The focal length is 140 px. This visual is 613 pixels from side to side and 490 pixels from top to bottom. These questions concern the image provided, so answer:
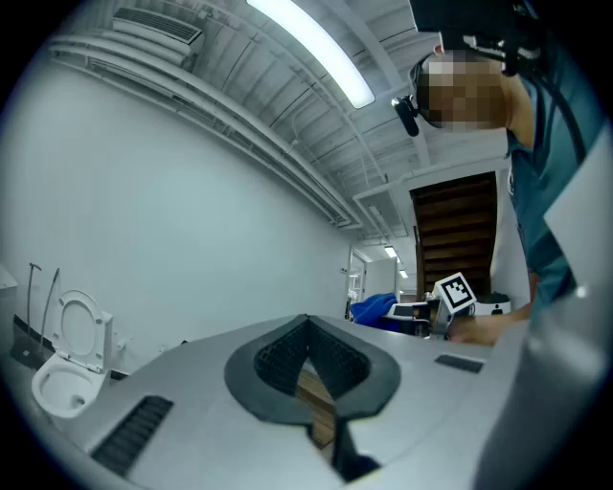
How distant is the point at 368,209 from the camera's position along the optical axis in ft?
6.810

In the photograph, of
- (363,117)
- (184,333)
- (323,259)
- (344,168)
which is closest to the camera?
(184,333)

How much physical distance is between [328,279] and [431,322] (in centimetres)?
198.7

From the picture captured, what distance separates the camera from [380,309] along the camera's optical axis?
0.805 ft

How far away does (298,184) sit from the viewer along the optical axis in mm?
1772

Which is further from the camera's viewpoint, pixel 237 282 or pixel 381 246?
pixel 381 246

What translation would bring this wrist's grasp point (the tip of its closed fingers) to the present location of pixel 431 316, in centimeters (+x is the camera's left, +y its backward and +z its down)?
(-22.4, -9.3, 8.1)

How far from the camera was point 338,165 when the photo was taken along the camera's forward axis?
1725 mm

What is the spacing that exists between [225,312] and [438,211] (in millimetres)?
2769

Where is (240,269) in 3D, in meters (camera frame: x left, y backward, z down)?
(0.618, -1.282, 0.237)

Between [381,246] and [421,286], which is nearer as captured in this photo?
[421,286]

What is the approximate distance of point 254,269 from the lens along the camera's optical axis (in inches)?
54.22

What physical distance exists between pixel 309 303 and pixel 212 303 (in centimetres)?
117.3

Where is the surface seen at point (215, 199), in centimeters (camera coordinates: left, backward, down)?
(85.1, -118.3, -41.8)

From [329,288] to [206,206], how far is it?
1918 millimetres

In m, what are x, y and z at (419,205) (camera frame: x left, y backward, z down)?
(-1.623, -1.748, -0.566)

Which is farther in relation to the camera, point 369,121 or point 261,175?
point 261,175

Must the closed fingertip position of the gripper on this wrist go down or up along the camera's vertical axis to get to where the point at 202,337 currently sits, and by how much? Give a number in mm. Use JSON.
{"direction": "down", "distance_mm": 728}

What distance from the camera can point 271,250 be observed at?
5.065ft

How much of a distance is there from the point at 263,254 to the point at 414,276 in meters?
4.373

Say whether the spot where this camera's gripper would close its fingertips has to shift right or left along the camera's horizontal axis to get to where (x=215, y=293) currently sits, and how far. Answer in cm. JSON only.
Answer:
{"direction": "left", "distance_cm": 79.4}

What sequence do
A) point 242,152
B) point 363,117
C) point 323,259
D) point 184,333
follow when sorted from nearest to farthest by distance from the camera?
point 184,333 < point 363,117 < point 242,152 < point 323,259

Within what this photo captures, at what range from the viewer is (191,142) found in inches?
39.94

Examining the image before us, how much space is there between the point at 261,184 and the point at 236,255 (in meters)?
0.860

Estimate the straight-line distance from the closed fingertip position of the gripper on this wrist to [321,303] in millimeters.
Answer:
2029

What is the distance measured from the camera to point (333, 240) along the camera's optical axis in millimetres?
2388

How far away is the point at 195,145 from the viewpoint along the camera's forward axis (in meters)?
1.051
